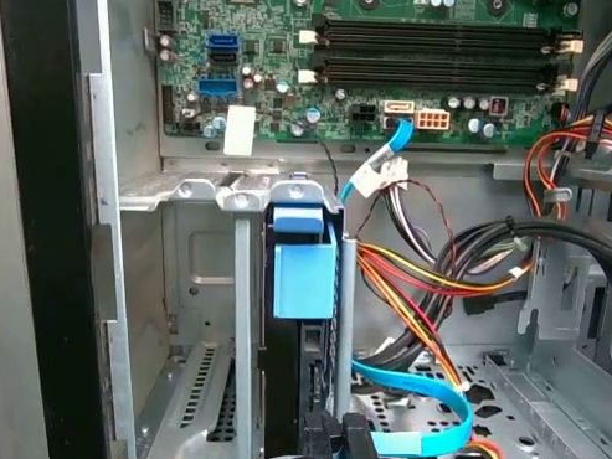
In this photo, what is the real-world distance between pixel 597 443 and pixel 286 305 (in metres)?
0.20

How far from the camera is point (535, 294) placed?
0.28m

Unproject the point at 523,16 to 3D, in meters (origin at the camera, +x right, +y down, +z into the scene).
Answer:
(0.127, -0.124, 0.289)

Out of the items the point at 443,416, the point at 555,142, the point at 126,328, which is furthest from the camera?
the point at 555,142

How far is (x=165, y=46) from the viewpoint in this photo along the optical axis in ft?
0.91

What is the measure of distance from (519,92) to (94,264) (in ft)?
0.85

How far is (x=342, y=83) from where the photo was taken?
286 millimetres

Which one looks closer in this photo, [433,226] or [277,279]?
[277,279]

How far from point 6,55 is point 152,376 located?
0.18m

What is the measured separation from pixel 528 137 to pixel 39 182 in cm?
27.2

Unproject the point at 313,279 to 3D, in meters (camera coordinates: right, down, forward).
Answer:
(0.003, 0.017, 0.169)

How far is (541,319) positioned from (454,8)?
187 millimetres

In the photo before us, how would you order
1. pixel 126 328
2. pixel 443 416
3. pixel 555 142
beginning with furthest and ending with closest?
1. pixel 555 142
2. pixel 443 416
3. pixel 126 328

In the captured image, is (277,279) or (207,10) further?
(207,10)

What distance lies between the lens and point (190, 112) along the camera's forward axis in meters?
0.28

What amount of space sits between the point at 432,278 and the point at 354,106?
0.11 meters

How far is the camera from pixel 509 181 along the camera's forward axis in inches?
12.65

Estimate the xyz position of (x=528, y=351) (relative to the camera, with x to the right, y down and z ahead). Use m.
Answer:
(0.157, 0.087, 0.343)

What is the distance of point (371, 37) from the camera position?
28.2 centimetres

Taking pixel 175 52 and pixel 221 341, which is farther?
pixel 221 341

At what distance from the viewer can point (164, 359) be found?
29.0cm

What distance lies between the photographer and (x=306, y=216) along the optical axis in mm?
158

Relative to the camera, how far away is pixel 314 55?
0.27 metres
